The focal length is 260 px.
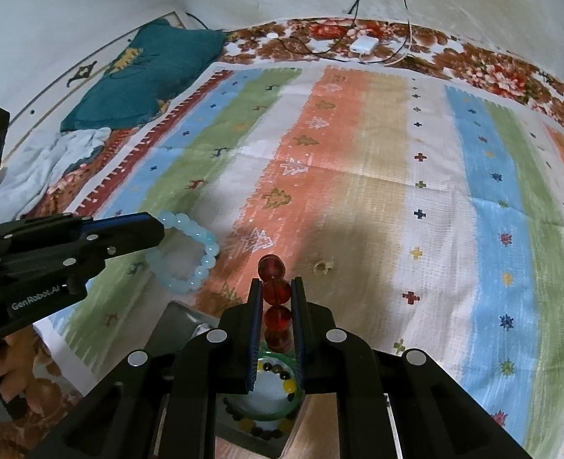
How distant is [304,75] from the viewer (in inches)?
22.79

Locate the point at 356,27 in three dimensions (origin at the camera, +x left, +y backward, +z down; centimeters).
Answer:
(-27.5, -70.0, -73.5)

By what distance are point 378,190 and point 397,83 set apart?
1.241ft

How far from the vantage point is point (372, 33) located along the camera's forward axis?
679 millimetres

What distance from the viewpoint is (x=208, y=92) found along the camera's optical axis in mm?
625

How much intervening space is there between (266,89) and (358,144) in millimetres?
313

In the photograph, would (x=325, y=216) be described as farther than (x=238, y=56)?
No

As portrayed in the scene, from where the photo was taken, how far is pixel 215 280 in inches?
11.58

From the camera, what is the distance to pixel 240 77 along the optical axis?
0.646 m

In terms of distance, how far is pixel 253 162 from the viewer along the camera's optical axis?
40.9 centimetres

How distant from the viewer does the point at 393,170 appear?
1.161 feet

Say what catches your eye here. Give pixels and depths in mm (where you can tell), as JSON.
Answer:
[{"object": "green bangle", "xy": [277, 415]}, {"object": "gold ring", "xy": [322, 267]}, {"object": "metal tray", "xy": [181, 321], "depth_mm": 223}, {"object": "red bead bracelet", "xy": [275, 308]}]

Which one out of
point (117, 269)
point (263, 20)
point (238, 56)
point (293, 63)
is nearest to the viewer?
point (117, 269)

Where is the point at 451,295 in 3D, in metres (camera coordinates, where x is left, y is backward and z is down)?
(-0.187, -0.234, 0.073)

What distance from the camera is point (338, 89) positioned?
51.4 centimetres

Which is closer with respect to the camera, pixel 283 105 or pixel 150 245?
pixel 150 245

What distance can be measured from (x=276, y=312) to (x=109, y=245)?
3.79 inches

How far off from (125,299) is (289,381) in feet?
0.756
